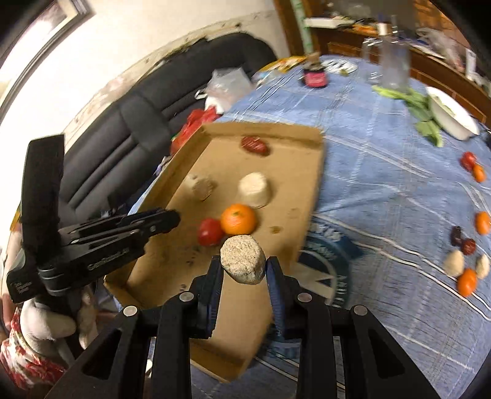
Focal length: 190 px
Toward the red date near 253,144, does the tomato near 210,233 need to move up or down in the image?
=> up
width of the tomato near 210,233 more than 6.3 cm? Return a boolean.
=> False
